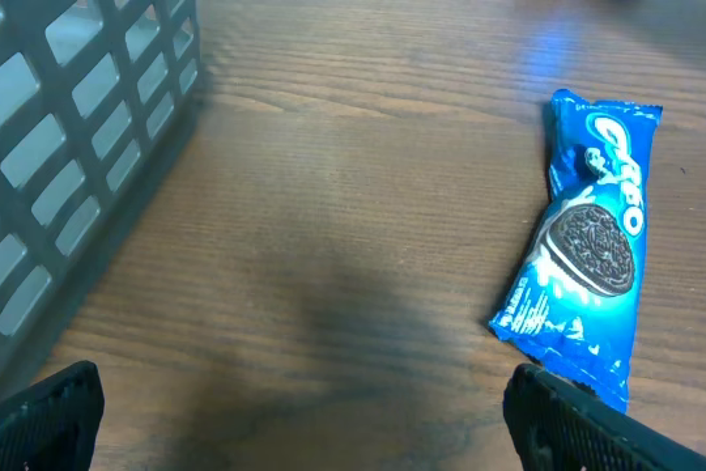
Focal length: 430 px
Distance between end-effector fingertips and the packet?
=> 14.9 centimetres
